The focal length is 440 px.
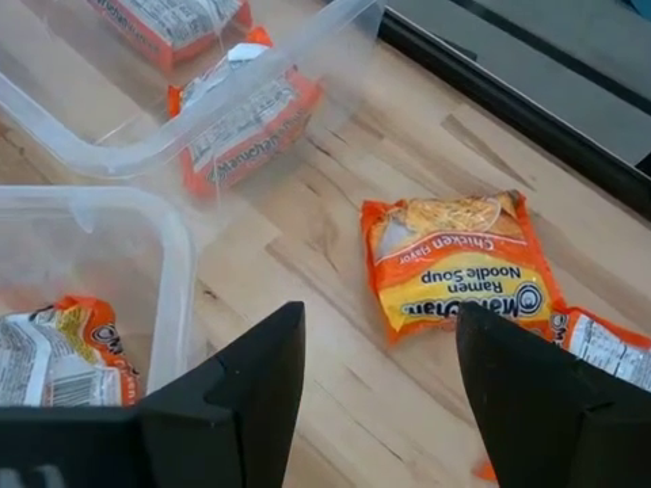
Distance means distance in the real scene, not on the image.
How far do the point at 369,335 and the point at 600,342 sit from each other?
0.487ft

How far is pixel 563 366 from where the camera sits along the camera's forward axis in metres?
0.071

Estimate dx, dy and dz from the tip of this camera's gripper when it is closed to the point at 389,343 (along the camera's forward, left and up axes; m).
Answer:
(0.205, -0.032, -0.051)

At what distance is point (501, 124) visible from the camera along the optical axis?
0.407 m

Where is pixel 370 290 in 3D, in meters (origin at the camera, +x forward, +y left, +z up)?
(0.332, -0.034, -0.035)

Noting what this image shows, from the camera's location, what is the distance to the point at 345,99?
1.238 ft

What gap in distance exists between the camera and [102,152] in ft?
0.669

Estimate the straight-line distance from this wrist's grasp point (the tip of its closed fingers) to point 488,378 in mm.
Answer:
30

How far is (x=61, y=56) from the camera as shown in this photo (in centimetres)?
43.0

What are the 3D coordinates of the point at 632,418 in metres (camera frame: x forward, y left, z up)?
(0.056, -0.040, -0.022)

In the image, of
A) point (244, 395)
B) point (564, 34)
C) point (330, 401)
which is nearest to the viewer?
point (244, 395)

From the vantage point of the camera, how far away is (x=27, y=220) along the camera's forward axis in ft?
0.644

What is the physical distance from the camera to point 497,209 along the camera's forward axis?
324 millimetres

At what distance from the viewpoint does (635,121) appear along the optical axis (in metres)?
1.657

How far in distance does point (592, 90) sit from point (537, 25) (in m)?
0.409

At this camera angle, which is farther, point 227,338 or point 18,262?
point 227,338

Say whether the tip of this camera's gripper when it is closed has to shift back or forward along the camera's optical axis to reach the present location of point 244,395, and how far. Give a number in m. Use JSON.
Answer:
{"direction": "back", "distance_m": 0.045}

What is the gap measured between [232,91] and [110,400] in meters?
0.167

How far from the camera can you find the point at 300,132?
1.178 ft

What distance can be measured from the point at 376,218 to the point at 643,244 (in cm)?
22.8

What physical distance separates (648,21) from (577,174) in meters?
2.167

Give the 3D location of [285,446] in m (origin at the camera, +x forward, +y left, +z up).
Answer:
(0.087, 0.008, -0.040)

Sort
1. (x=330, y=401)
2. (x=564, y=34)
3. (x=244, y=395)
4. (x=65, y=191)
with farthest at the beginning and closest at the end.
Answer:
(x=564, y=34), (x=330, y=401), (x=65, y=191), (x=244, y=395)

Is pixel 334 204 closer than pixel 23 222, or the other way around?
pixel 23 222

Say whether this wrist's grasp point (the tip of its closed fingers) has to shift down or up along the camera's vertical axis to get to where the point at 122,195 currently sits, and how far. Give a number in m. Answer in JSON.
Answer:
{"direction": "up", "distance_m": 0.040}

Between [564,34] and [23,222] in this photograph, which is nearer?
[23,222]

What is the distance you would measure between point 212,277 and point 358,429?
15.0cm
